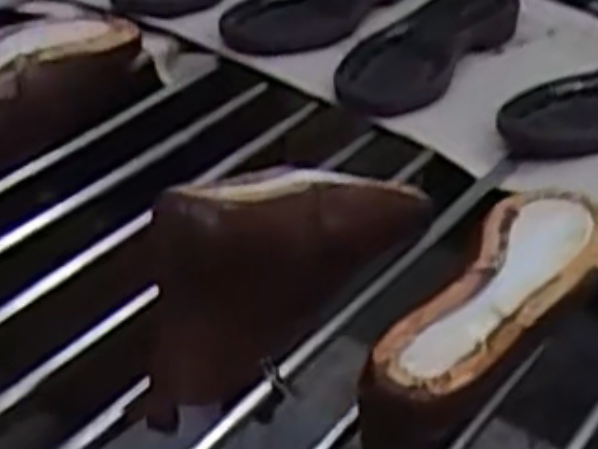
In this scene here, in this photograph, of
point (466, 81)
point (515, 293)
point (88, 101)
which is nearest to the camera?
point (515, 293)

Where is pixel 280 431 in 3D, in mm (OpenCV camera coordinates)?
(-15, 165, 885)

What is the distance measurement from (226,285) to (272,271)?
0.030 metres

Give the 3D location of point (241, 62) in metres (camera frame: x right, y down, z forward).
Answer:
(-0.051, -0.145, 1.005)

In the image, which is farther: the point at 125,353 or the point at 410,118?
the point at 410,118

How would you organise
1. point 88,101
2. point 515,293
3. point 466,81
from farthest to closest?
1. point 466,81
2. point 88,101
3. point 515,293

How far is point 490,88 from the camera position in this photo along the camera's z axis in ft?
3.480

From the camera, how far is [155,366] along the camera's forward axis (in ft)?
2.335

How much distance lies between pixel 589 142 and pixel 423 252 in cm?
21.5

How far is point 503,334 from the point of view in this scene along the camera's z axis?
0.638m

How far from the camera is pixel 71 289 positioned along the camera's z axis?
74.6cm

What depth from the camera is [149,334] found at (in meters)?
0.719

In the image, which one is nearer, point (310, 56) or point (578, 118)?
point (578, 118)

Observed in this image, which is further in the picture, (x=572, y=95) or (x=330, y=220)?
(x=572, y=95)

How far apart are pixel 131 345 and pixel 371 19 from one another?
543 mm

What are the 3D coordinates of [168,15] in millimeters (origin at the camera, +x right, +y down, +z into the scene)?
(-132, -211, 1143)

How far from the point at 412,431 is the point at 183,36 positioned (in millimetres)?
613

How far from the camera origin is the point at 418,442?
63.5cm

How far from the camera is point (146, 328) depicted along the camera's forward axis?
2.365ft

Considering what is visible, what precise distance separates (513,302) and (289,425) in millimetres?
294

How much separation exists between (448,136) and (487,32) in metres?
0.148

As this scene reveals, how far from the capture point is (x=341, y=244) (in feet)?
2.393

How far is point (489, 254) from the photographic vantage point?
2.255 feet
